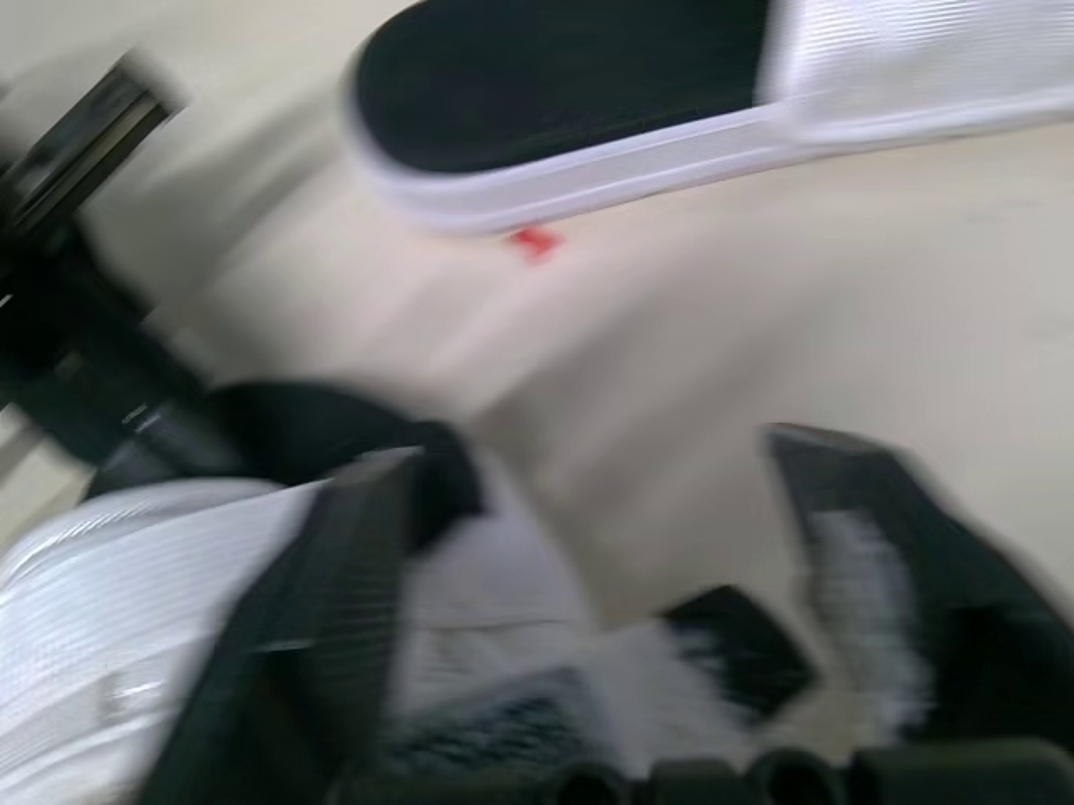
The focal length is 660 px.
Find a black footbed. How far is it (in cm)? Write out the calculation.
Pixel: (467, 84)
Endpoints: (354, 86), (754, 86)
Span in pixels = 754 − 354 = 400 px
Actual span ≈ 10.9 cm
Distance = focal length × actual span ÷ span in pixels = 660 × 10.9 ÷ 400 = 18.0 cm
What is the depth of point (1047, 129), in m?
0.170
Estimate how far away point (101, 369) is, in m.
0.145
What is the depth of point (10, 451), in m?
0.179
